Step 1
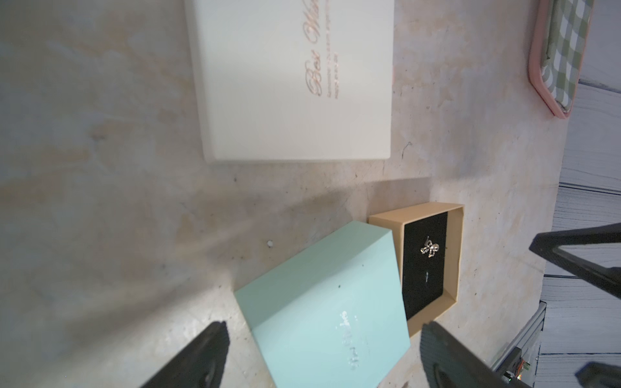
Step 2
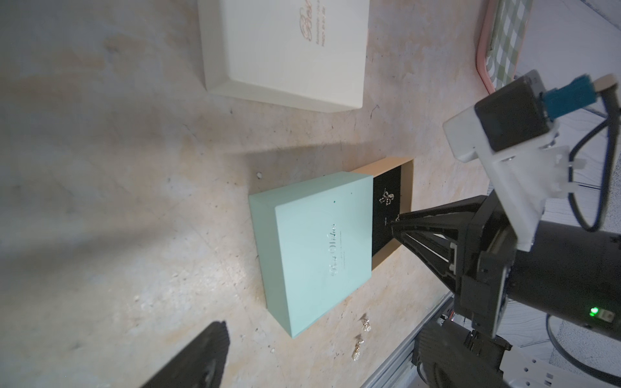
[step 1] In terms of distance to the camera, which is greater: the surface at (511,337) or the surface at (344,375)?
the surface at (511,337)
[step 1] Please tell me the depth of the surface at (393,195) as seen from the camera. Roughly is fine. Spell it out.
eighteen centimetres
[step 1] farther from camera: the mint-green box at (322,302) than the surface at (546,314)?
no
